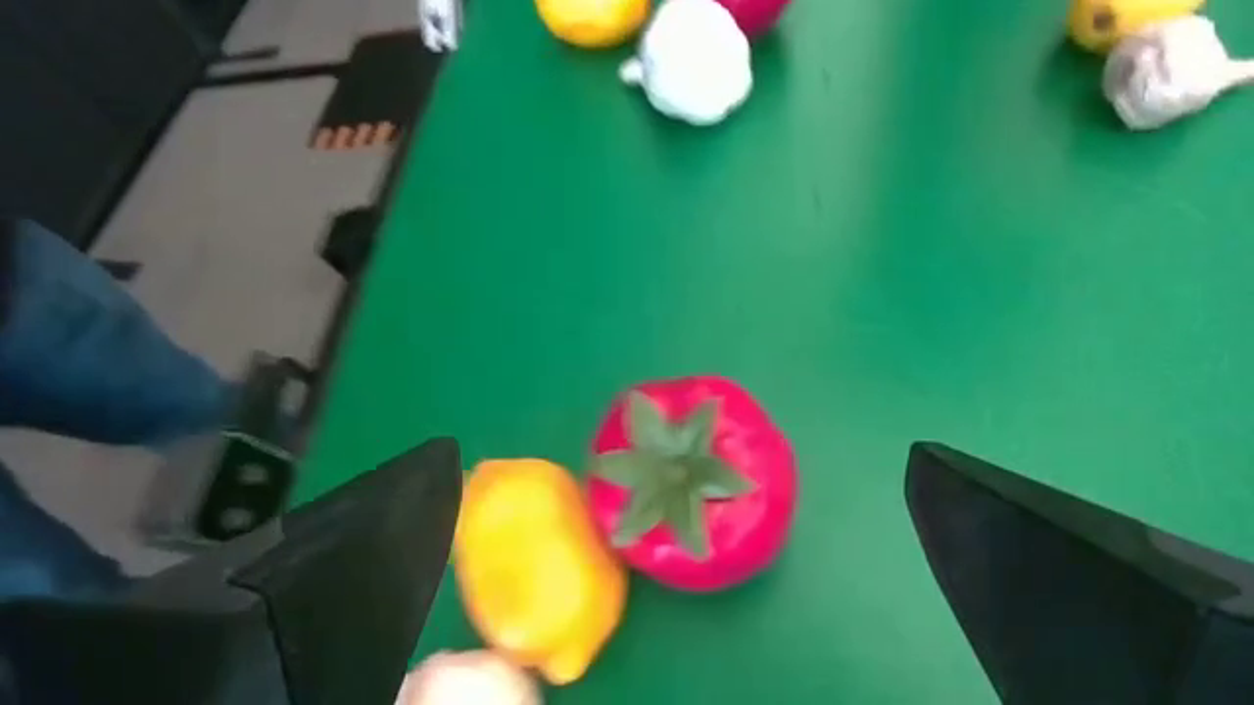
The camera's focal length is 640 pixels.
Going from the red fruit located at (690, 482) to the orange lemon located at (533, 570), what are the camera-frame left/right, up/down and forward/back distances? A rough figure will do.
0.05 meters to the left / 0.03 meters down / 0.01 meters forward
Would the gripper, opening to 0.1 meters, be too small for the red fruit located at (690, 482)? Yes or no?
No
